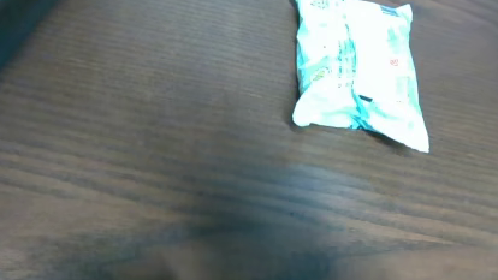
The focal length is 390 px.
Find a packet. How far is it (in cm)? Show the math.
Pixel: (356, 73)
Edge pixels: (298, 72), (415, 70)
Span in the image = √((415 - 298)² + (72 - 70)²) = 117 px
True span ≈ 7.6 cm
Distance = focal length · true span / span in the image = 390 · 7.6 / 117 = 25.3 cm
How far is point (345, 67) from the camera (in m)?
0.237
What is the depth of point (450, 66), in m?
0.279
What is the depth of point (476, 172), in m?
0.248
